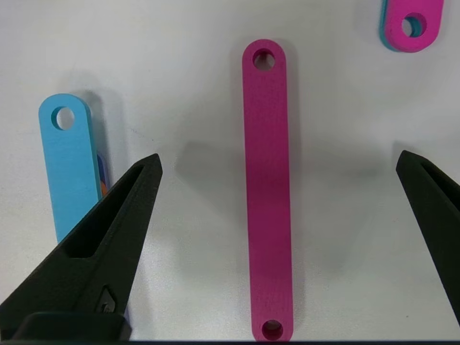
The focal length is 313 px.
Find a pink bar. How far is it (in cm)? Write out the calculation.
Location: (267, 192)
Edge pixels: (246, 191), (289, 189)
Apparent size = √((289 − 246)² + (191 − 189)²) = 43 px
Physical size ≈ 1.8 cm
Distance from the camera = focal length × physical size / apparent size = 313 × 1.8 / 43 = 13.1 cm
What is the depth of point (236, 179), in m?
0.134
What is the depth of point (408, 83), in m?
0.130
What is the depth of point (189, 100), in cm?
13.3
